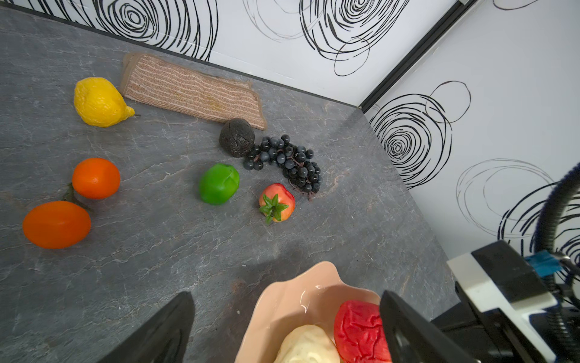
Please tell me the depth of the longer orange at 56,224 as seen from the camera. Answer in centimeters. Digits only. 18
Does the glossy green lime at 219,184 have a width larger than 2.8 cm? Yes
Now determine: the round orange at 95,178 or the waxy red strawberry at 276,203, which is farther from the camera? waxy red strawberry
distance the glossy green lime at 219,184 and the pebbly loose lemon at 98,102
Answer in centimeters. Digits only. 17
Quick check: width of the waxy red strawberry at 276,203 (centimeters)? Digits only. 5
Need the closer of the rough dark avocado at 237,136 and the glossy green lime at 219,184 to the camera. glossy green lime
